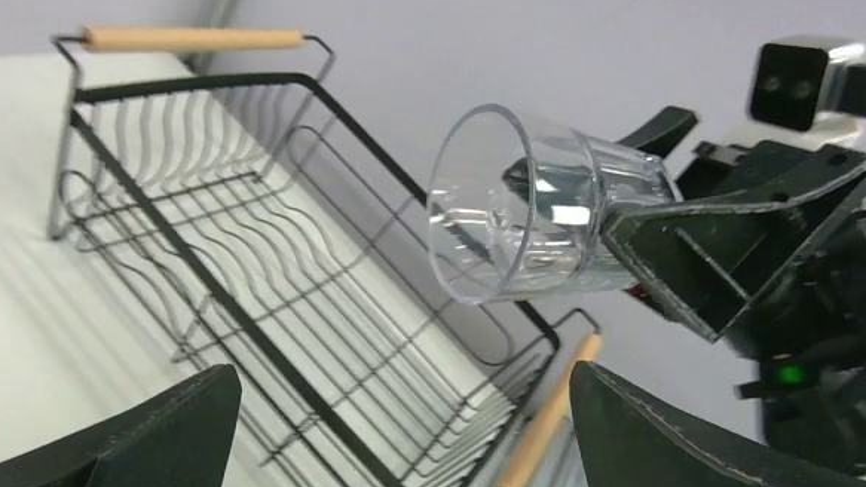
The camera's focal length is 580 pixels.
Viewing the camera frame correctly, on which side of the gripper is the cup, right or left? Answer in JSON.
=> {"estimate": "right"}
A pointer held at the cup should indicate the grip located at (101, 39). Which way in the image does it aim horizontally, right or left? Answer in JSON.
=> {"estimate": "left"}
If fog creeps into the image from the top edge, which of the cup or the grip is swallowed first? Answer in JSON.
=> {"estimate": "the grip"}
